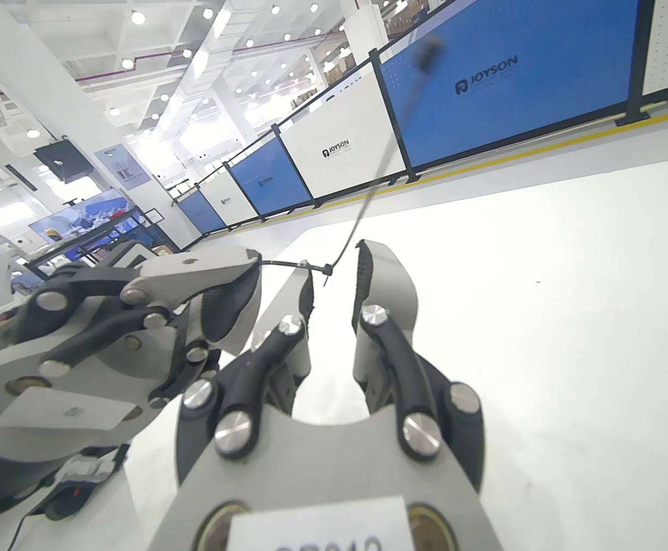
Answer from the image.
**Question:** the depth at the spot at 296,224 in metres?
**Answer:** 2.9

**Question:** The spot at 285,168 is how far from the camera in metres?
**Answer:** 3.0

**Question:** Could you check which is nearer to the camera, the spot at 366,35 or the spot at 410,29?
**Answer:** spot at 410,29

**Question:** Could you check which is nearer to the camera, the spot at 324,77 or the spot at 573,542?
**Answer:** spot at 573,542

**Question:** Distance of the spot at 497,62 from the lens in metres?
**Answer:** 1.6

**Question:** What's the as-the-crow-flies distance from the spot at 324,77 to the spot at 296,224 in metres?
**Answer:** 5.3

